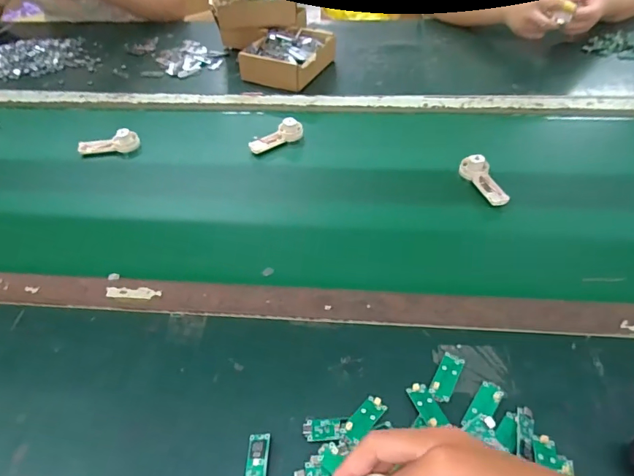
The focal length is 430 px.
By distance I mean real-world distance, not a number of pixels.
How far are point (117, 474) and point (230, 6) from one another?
2.638 feet

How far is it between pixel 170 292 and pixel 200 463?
19.0cm

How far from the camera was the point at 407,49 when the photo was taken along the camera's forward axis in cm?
90.3

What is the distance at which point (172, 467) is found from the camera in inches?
14.41

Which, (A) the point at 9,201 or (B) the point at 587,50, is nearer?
(A) the point at 9,201

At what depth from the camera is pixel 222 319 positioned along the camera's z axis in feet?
1.52

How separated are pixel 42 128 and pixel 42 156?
8.3cm

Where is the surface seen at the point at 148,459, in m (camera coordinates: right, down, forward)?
(-0.144, 0.190, 0.370)

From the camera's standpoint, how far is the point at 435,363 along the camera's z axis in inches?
16.50

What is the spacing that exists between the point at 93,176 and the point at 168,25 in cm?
56.3

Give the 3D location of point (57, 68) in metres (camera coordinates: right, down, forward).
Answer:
(-0.539, -0.351, 0.897)

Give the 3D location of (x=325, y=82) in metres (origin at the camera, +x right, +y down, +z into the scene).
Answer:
(0.016, -0.295, 0.823)

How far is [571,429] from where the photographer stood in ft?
1.23

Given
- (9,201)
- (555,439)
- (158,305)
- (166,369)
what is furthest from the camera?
(9,201)

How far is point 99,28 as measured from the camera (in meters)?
1.06

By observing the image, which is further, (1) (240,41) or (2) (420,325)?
(1) (240,41)

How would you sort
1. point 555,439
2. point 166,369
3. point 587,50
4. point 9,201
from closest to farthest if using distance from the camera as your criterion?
1. point 555,439
2. point 166,369
3. point 9,201
4. point 587,50

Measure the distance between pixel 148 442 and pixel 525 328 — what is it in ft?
1.23

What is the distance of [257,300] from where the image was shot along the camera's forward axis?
0.48 meters

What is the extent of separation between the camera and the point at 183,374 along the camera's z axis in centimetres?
42.5

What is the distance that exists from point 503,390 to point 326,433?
168 millimetres

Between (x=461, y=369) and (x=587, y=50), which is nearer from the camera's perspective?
(x=461, y=369)

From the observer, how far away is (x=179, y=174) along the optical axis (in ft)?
2.32
